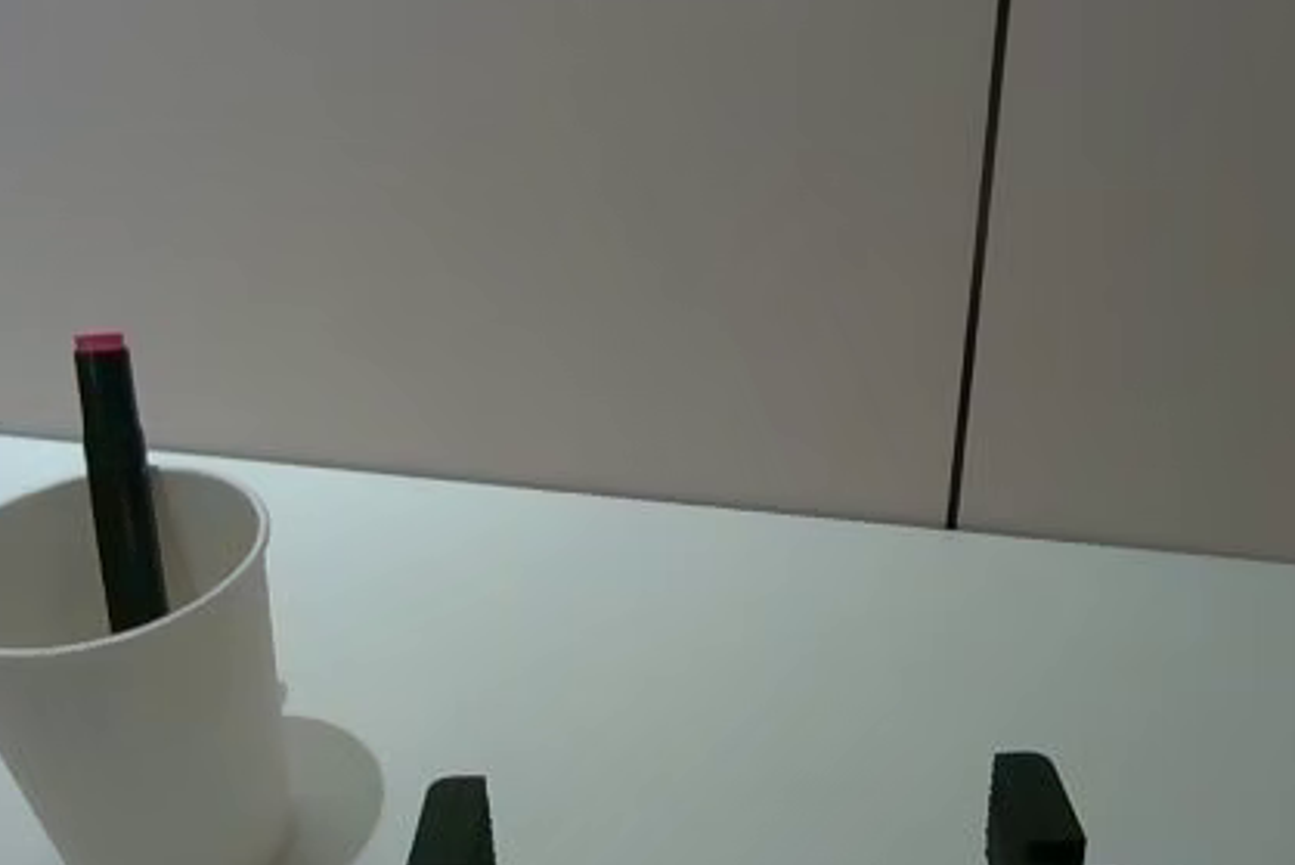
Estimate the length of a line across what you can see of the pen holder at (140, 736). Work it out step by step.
True size ~ 12.9 cm
Opposite edges: (38, 489), (274, 857)
Apparent size = sqrt((274 - 38)**2 + (857 - 489)**2) = 437 px
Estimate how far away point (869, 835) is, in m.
0.387
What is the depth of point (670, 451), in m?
0.545
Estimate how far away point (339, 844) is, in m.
0.384
